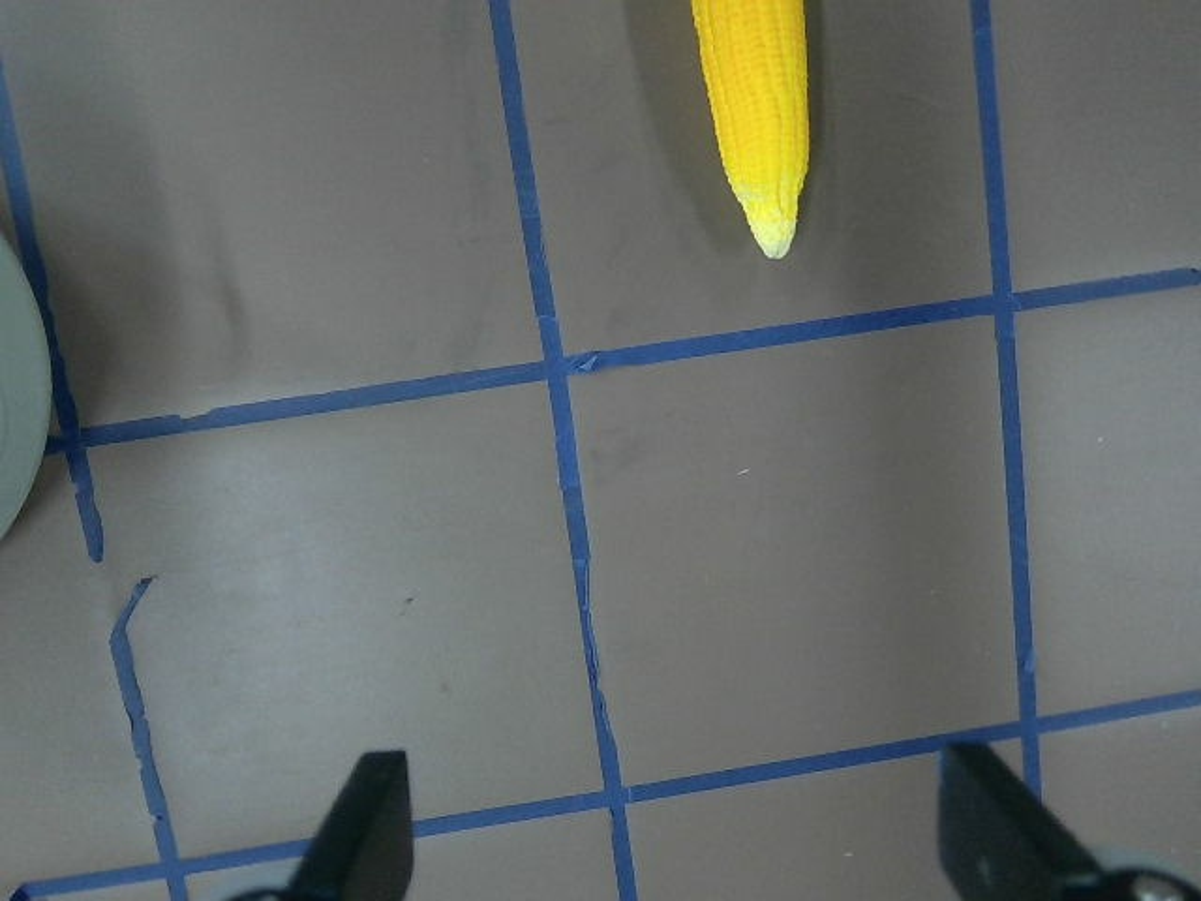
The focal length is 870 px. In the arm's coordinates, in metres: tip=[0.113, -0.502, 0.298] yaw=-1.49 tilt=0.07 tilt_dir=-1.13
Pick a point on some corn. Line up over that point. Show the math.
Corn: at (753, 38)
Where the gripper would land: (594, 517)
Offset right in the image: about 0.073 m
Offset up in the image: about 0.224 m
Image right, in the arm's axes = (cos(yaw), sin(yaw)) = (cos(-1.49), sin(-1.49)) = (0.081, -0.997)
Image up, in the arm's axes = (-sin(yaw), cos(yaw)) = (0.997, 0.081)
Move = offset right * image right + offset up * image up = 0.073 * (0.081, -0.997) + 0.224 * (0.997, 0.081) = (0.229, -0.055) m
New position = tip + move = (0.113, -0.502) + (0.229, -0.055) = (0.342, -0.557) m
Length of the move = sqrt(0.229^2 + (-0.055)^2) = 0.236 m
Lined up to begin with (within 0.02 m)? 0.236 >= 0.02, so no
